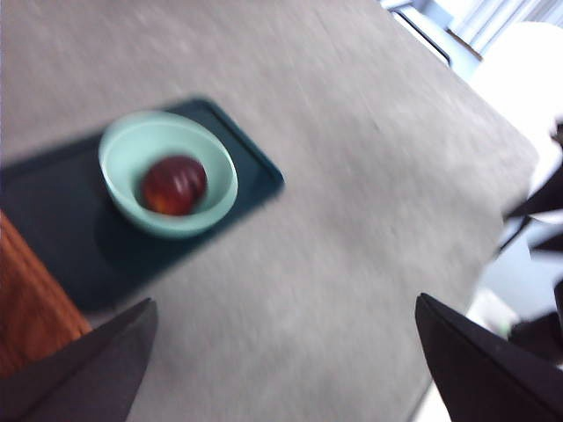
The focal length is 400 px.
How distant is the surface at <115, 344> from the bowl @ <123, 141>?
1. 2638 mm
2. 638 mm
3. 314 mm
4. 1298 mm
3.
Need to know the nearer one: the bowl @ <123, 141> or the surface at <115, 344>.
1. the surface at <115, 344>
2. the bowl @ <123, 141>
1.
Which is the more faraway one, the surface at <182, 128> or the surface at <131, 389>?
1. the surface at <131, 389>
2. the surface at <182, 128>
2.
